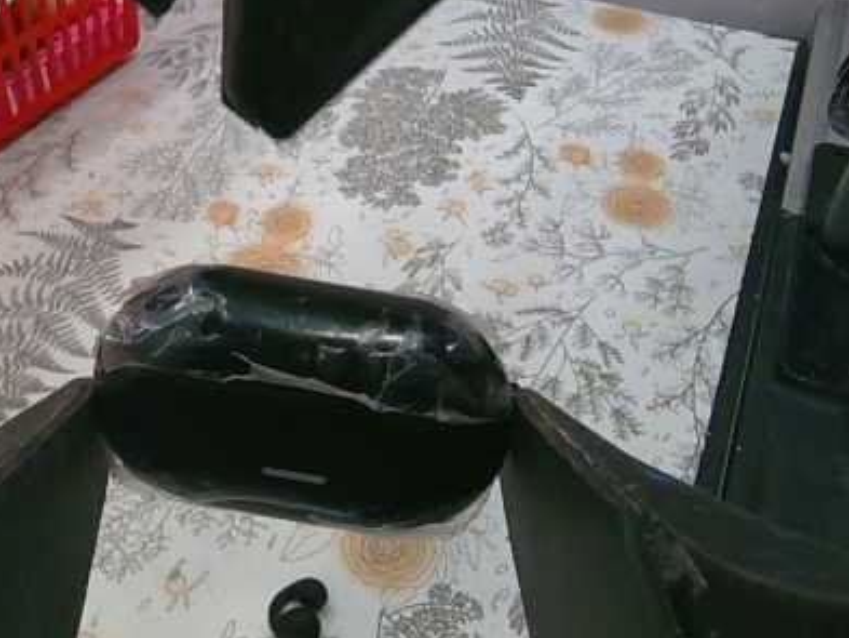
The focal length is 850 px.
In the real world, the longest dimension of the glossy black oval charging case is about 6.3 cm.
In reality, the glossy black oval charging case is 3.6 cm wide.
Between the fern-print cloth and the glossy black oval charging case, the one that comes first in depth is the glossy black oval charging case.
